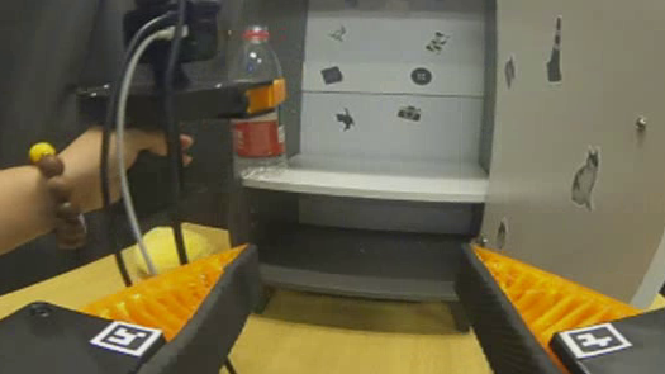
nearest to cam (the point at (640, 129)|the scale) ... Not in the image.
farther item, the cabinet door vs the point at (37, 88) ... point at (37, 88)
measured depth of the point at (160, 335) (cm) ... 9
